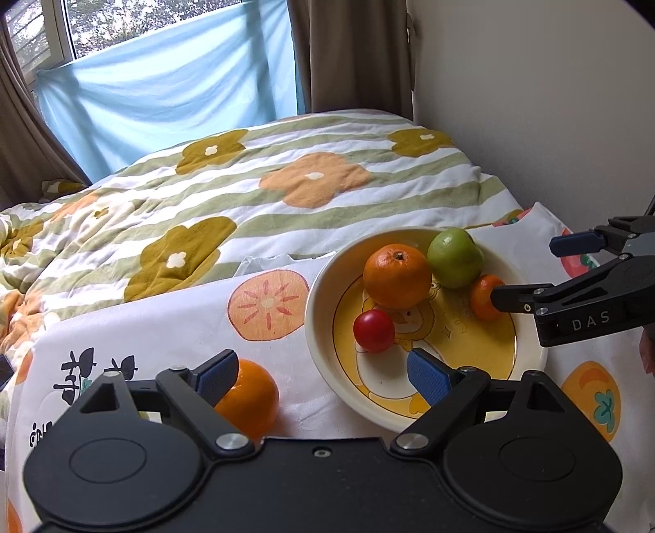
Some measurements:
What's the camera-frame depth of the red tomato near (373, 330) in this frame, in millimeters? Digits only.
225
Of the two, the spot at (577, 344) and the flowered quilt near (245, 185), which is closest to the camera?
spot at (577, 344)
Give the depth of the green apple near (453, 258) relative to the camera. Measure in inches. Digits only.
9.6
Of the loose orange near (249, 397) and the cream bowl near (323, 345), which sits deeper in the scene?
cream bowl
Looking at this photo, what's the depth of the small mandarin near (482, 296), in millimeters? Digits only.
231
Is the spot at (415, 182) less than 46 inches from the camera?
Yep
